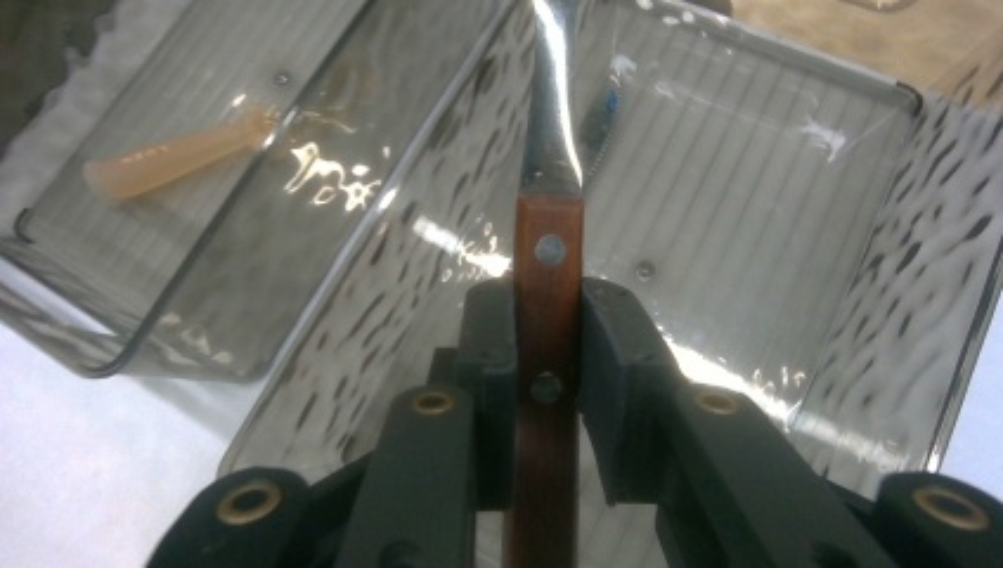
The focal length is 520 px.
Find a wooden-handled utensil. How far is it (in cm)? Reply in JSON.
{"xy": [545, 254], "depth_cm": 8.5}
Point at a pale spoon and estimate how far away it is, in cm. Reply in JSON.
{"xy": [178, 152], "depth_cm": 23.0}
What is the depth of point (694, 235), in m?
0.215
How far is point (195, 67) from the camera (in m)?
0.256
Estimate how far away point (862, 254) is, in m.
0.206
